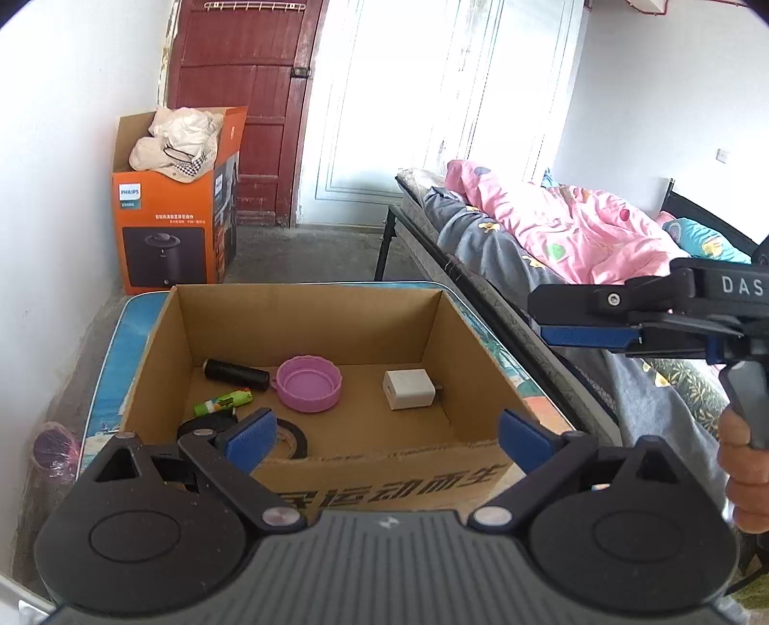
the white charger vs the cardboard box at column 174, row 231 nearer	the white charger
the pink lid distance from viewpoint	0.404m
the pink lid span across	0.078m
